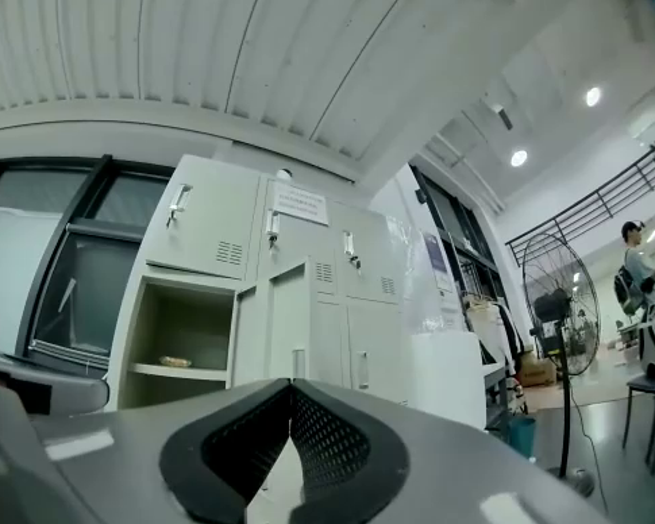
The camera sees the door located at 293,319 at a depth of 33.4 centimetres.
Of the spot at pixel 320,134 and the spot at pixel 224,207, the more remote from the camera is the spot at pixel 320,134.
Along the camera's viewing axis, the spot at pixel 409,141 is 142.2 centimetres out.
The range from the camera to the spot at pixel 178,147 is 117.9 centimetres.
The z-distance from the camera to the spot at pixel 305,316 is 31.6 centimetres.
Between the door located at 293,319 and the spot at pixel 178,147, the distance is 163.3 centimetres.
